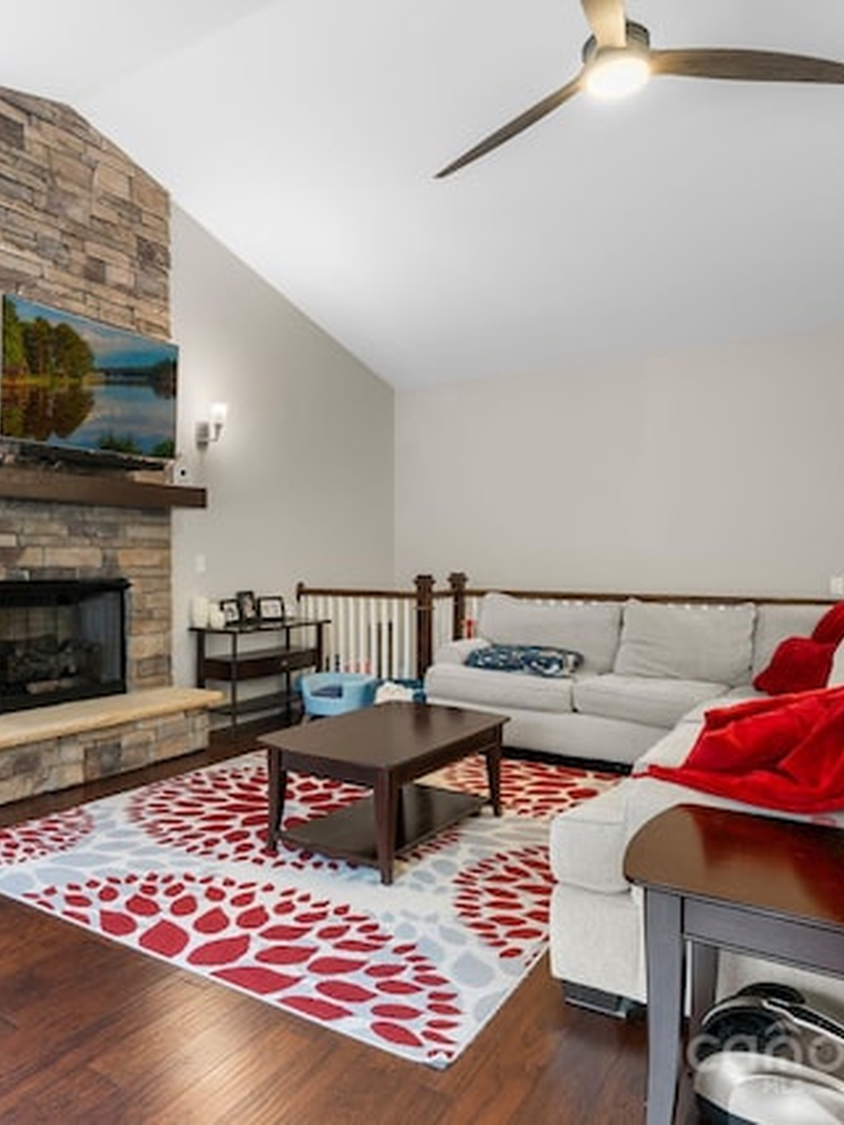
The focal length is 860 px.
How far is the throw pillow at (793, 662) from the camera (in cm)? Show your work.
Edges: (754, 678), (831, 668)
True size ~ 36.0 cm
Size in pixels = sqrt((831 - 754)**2 + (678 - 668)**2) = 78 px
Distance from the camera = focal length * true size / size in pixels = 860 * 36.0 / 78 = 396.9 cm
